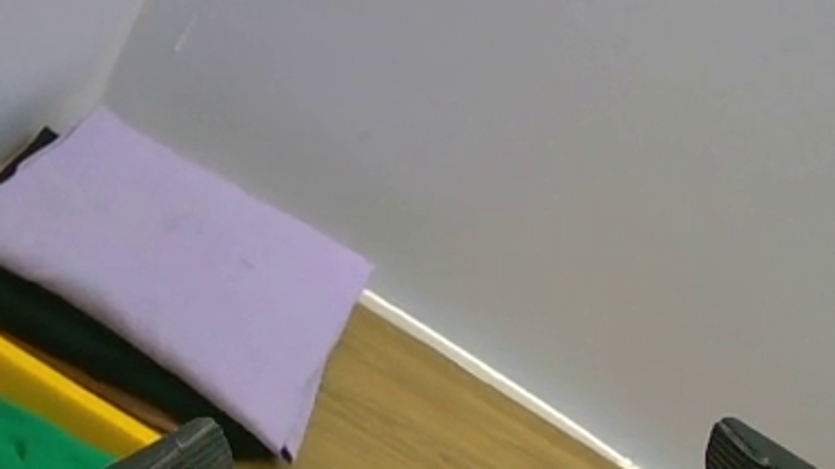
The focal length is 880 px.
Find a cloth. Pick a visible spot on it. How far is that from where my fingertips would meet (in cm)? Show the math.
Where the fingertips would meet: at (461, 442), depth ≈ 14.9 cm
Cloth: at (228, 289), depth ≈ 61.0 cm
Forward = object depth - fingertip depth = 61.0 - 14.9 = 46.1 cm
Right of the fingertips ≈ -18.2 cm
Down from the fingertips ≈ -4.9 cm
Distance = sqrt(forward^2 + right^2 + down^2) = sqrt(46.1^2 + (-18.2)^2 + (-4.9)^2) = 49.8 cm
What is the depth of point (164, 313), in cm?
55.4
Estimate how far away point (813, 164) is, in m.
0.76
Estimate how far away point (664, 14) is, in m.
0.71
